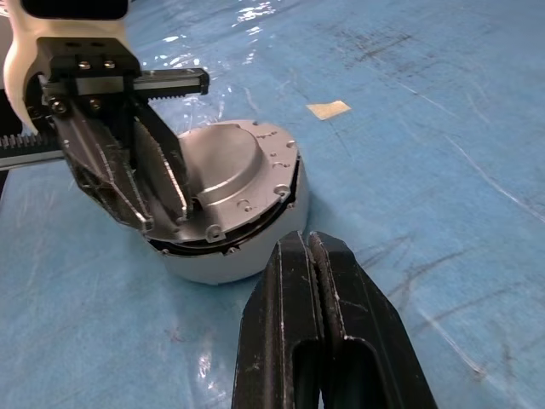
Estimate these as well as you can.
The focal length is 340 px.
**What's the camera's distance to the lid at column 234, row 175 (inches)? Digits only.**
6.0

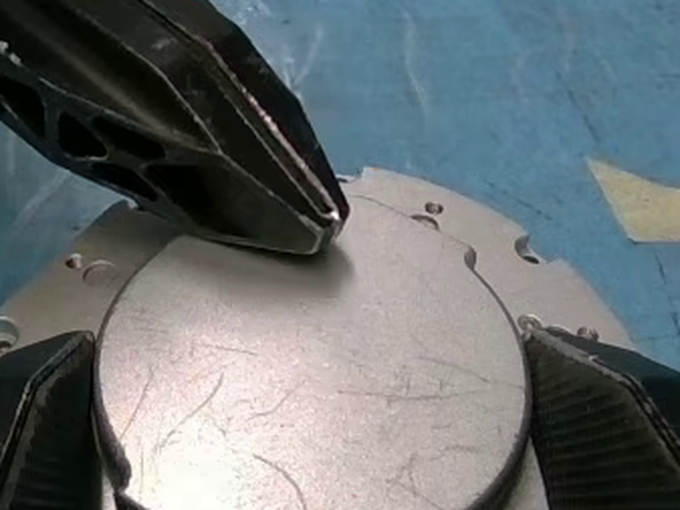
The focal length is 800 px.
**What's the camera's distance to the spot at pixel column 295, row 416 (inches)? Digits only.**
3.6

